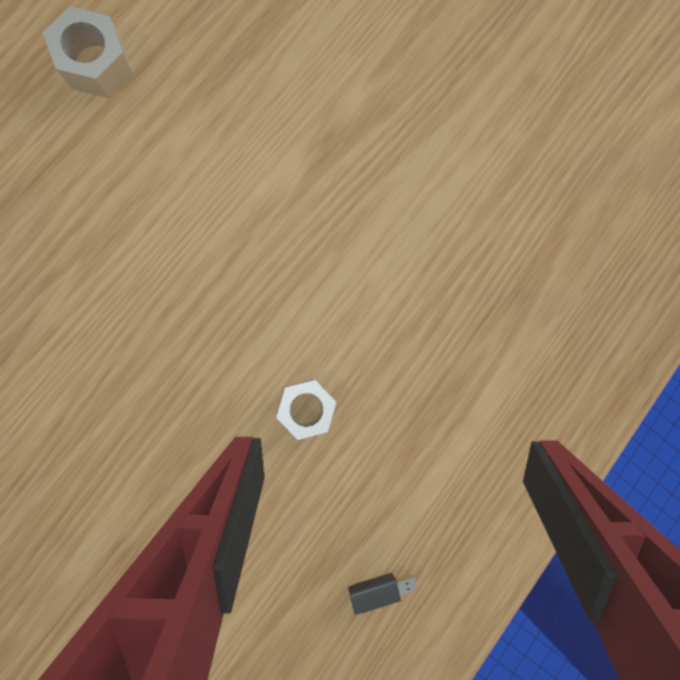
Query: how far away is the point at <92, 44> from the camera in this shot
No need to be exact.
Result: 11 in.
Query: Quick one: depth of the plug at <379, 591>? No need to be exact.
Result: 11 in.
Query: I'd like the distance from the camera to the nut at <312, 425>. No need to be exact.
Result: 11 in.
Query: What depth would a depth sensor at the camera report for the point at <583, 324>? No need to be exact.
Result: 13 in.
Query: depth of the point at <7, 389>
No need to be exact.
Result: 11 in.
